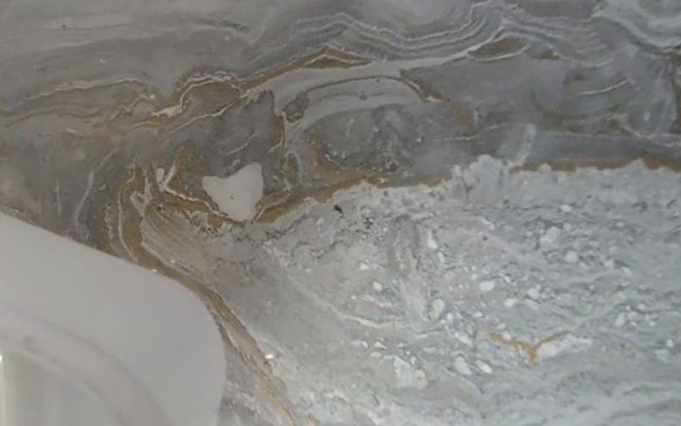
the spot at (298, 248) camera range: 7.7 in
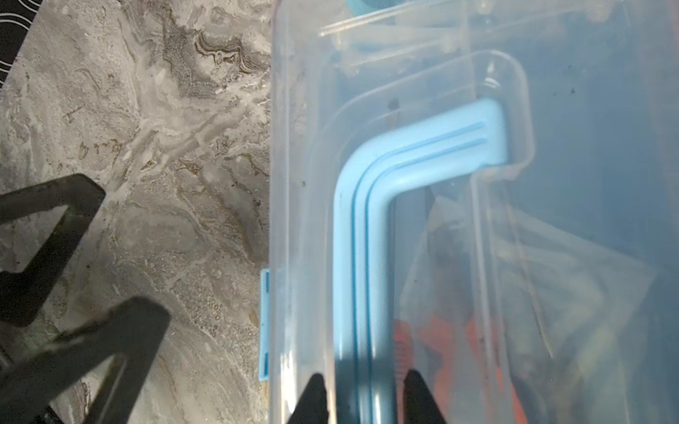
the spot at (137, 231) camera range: 12.5 in
